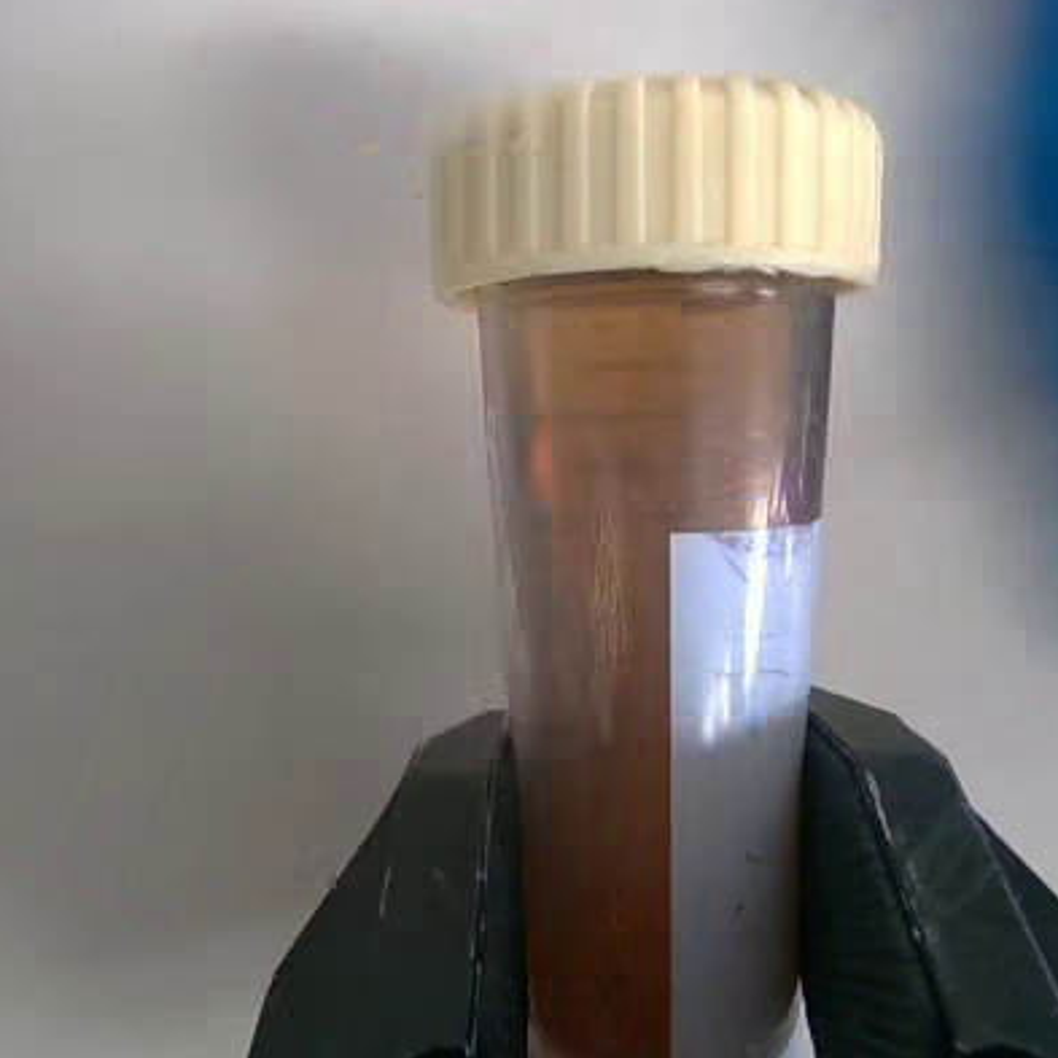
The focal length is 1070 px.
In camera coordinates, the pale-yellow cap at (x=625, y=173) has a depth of 67 millimeters.
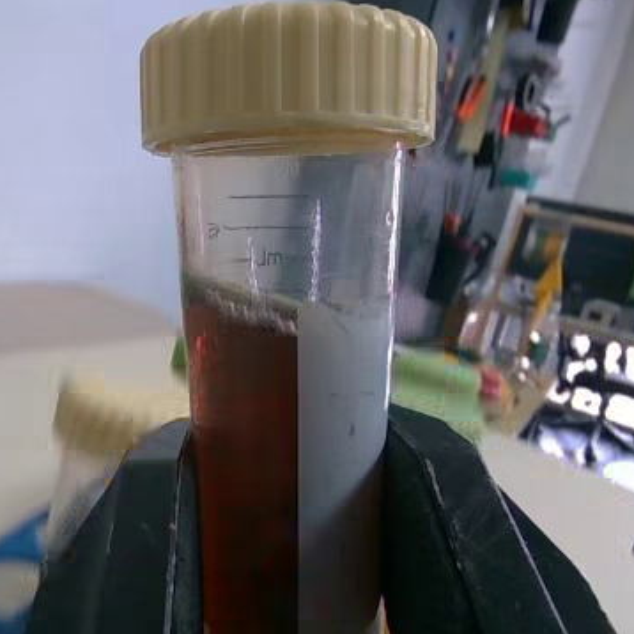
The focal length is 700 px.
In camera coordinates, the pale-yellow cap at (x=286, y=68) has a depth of 68 millimeters.
